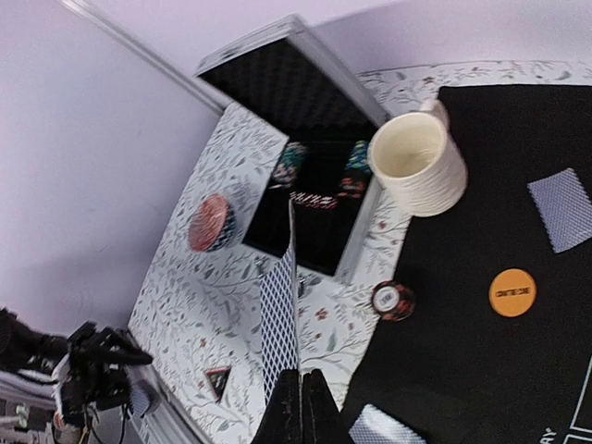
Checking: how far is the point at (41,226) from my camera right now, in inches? Close to 24 in.
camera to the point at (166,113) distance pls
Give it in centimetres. About 80 cm from the camera.
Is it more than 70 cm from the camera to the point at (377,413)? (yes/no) no
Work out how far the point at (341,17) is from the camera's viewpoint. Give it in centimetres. Depth: 43 cm.
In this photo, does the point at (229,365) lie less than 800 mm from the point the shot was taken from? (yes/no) yes
